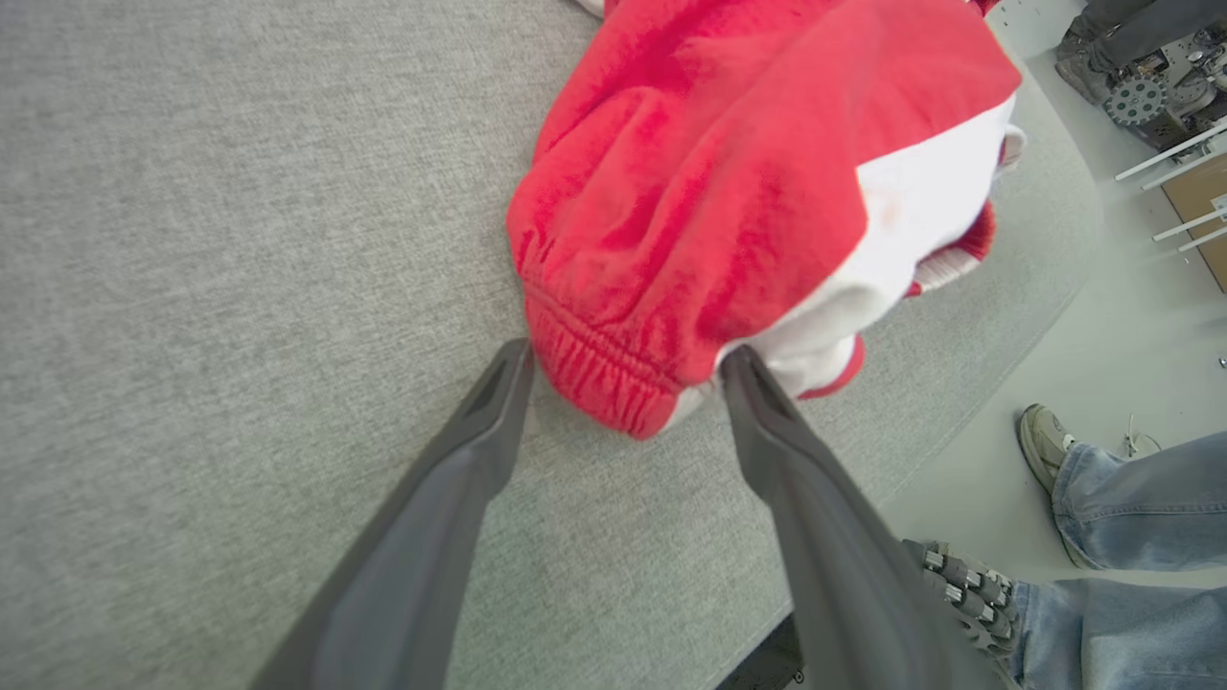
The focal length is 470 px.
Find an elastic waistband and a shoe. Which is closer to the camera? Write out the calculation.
Elastic waistband: at (594, 374), depth ≈ 10.3 cm
Shoe: at (1040, 442), depth ≈ 76.1 cm
Comparison: 10.3 < 76.1
Answer: elastic waistband
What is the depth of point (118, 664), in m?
0.082
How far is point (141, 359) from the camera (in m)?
0.094
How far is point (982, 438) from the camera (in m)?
0.736
